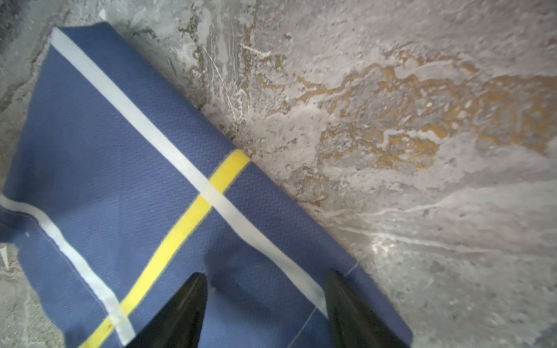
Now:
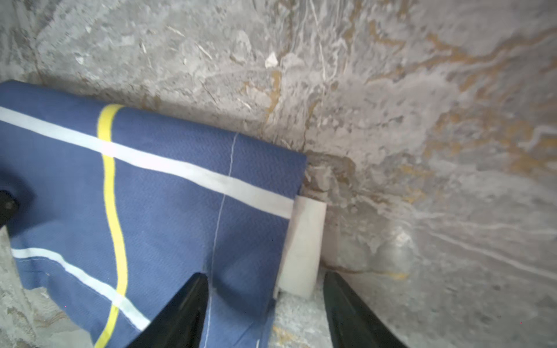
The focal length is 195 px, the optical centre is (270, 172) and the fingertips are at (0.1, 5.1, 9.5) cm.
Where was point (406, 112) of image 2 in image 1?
[298, 135]
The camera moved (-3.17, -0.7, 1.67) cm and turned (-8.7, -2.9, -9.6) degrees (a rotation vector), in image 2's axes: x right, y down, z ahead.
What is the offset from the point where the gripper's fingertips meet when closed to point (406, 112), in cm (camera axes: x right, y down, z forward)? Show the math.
In image 1: (298, 135)
Lens distortion: small
With the camera's turn undone = (298, 135) rotated by (8.7, 2.9, 9.6) degrees = (318, 109)
Disparity in x = 318 - 406 = -88 px
Pixels from centre = 318 - 270 = 48 px
Depth = (focal length × move right - pixels from centre × move ahead) / disparity = (195 × (-3.17) - 48 × 1.67) / (-88) = (-618.15 - 80.16) / (-88) = -698.31 / (-88) = 7.9 cm
Right of the camera ≈ 5.6 cm
Down from the camera ≈ -2.3 cm
Offset = (right, down, depth) - fingertips = (5.6, -2.3, 7.9) - (0.1, 5.1, 9.5) = (5.5, -7.4, -1.6) cm
Would closing now pinch that exact spot? no
